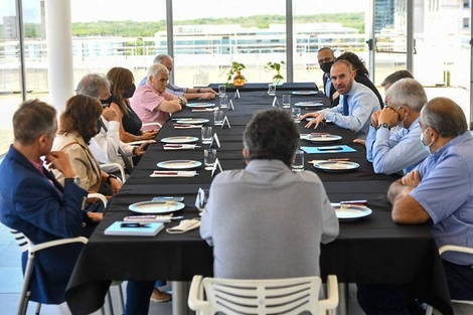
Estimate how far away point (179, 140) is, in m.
5.523
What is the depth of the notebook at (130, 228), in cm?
303.1
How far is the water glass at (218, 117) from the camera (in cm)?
641.4
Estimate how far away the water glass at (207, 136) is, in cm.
528.5
